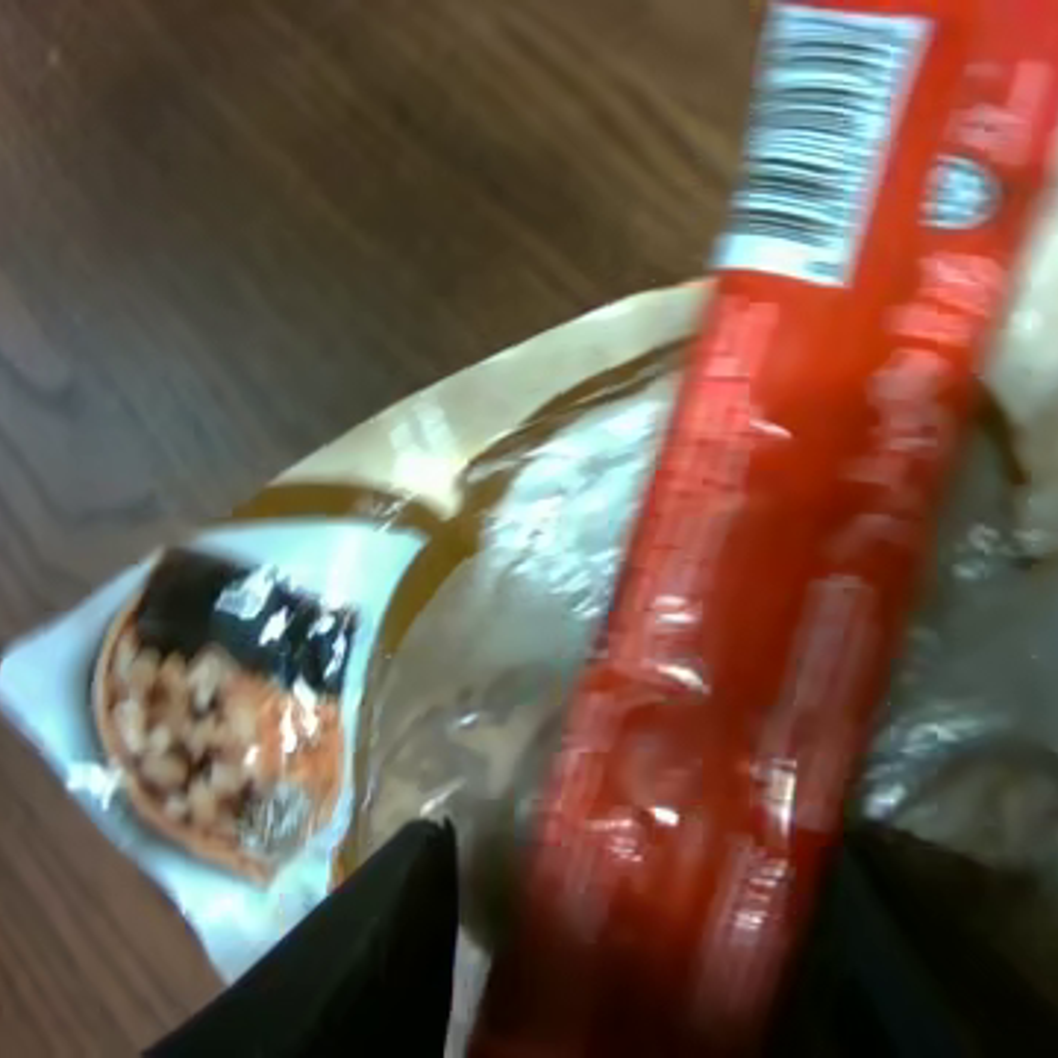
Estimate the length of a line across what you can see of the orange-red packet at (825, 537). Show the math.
Real size ≈ 2.7 cm
Endpoints: (651, 488), (920, 565)
Size in pixels = sqrt((920 - 651)^2 + (565 - 488)^2) = 280 px
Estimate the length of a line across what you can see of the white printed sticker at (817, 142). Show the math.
Real size ≈ 1.4 cm
Endpoints: (749, 129), (882, 156)
Size in pixels = sqrt((882 - 749)^2 + (156 - 129)^2) = 136 px
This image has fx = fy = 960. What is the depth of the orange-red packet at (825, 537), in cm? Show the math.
Distance = focal length * real size / size in pixels = 960 * 2.7 / 280 = 9.3 cm
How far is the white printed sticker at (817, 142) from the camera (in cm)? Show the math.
Distance = focal length * real size / size in pixels = 960 * 1.4 / 136 = 9.9 cm
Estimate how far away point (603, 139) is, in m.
0.14
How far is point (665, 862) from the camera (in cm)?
8.6
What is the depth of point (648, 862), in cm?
8.6
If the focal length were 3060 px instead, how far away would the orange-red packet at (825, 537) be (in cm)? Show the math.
Distance = focal length * real size / size in pixels = 3060 * 2.7 / 280 = 29.5 cm
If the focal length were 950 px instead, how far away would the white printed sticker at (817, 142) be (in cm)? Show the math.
Distance = focal length * real size / size in pixels = 950 * 1.4 / 136 = 9.8 cm
